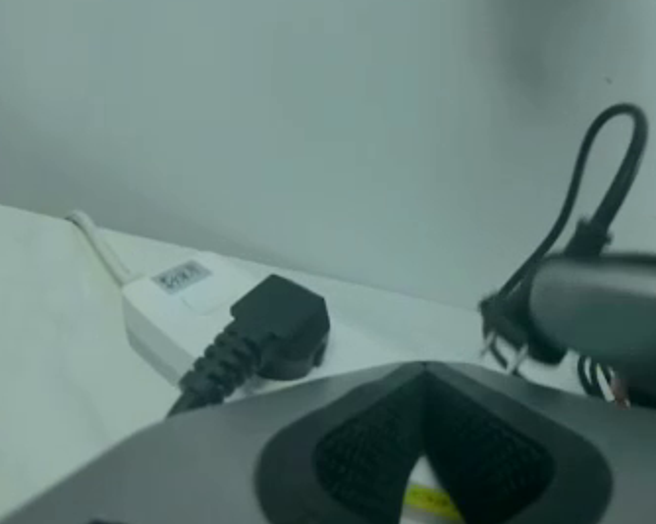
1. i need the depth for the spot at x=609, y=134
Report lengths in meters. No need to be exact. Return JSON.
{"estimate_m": 0.14}
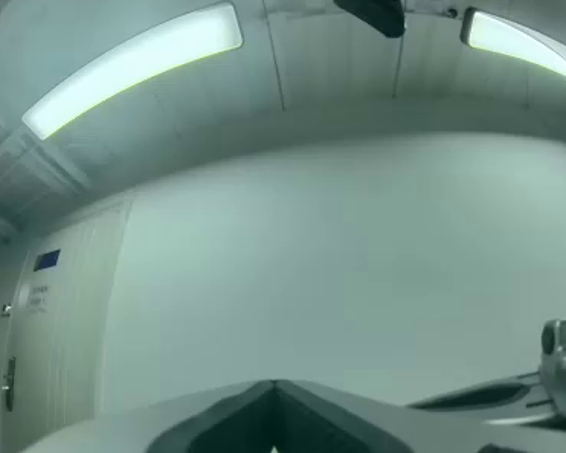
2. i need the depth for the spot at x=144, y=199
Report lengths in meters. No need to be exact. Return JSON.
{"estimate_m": 1.03}
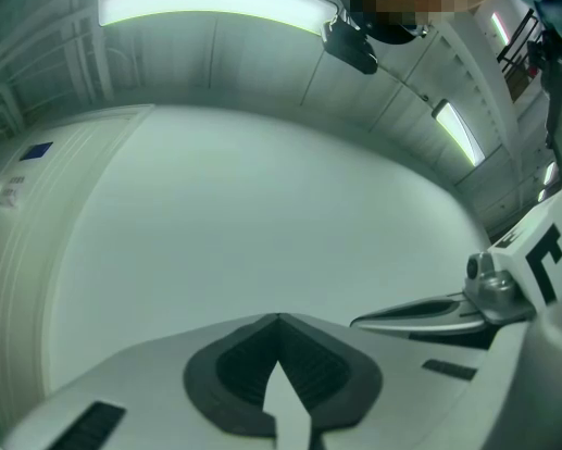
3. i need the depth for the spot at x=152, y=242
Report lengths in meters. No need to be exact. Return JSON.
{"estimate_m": 0.32}
